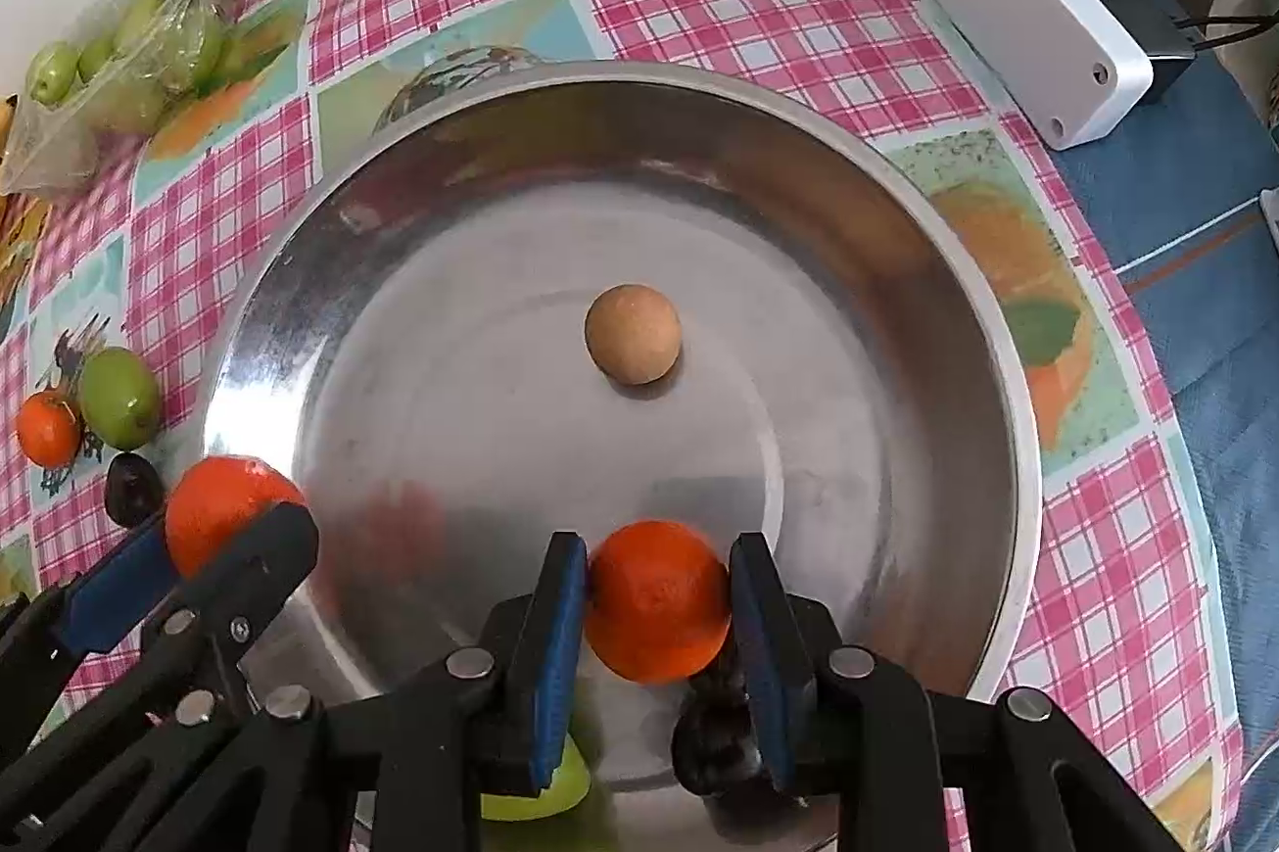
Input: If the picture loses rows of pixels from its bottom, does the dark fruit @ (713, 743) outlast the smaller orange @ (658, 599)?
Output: no
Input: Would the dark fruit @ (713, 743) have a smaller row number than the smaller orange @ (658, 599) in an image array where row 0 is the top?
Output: no
